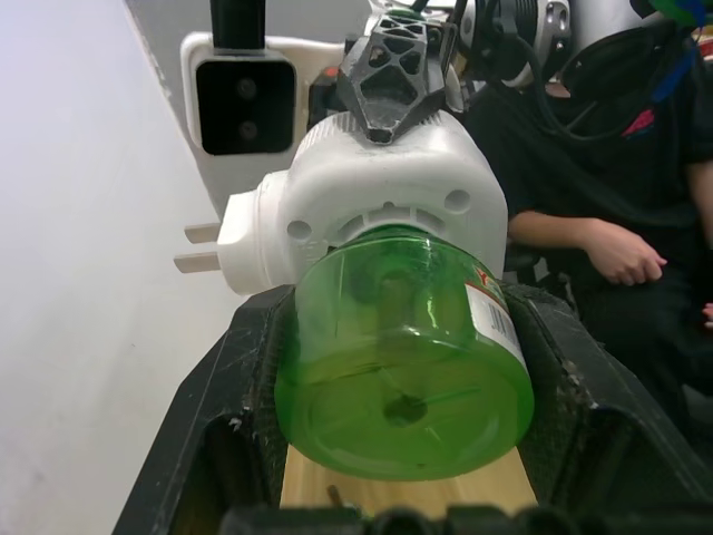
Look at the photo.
Please work out how wide the green bottle near (402, 385) is. I'd say 4.2 cm.
depth of the black shirt near (625, 181) It's roughly 86.6 cm from the lens.
How far off is the green bottle near (402, 385) from whoever took this picture? I'd say 7.1 cm.
